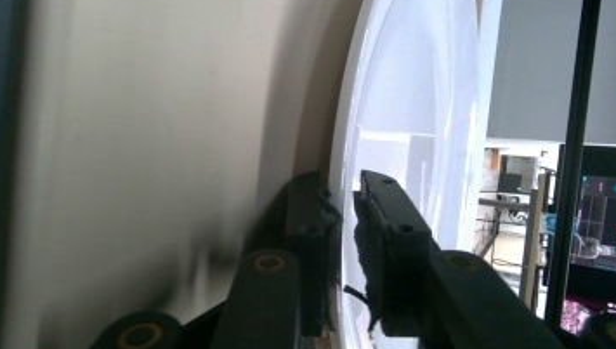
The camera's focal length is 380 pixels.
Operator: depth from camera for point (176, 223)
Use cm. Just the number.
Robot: 7.8
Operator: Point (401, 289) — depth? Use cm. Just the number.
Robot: 7.3
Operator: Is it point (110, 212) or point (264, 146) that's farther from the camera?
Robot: point (264, 146)
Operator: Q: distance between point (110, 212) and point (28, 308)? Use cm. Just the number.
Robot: 1.8
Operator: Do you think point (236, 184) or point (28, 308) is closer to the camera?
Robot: point (28, 308)
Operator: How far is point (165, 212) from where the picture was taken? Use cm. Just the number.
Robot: 7.5
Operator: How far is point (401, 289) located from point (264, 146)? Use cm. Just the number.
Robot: 5.1
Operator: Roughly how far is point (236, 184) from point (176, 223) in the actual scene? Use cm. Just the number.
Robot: 2.0
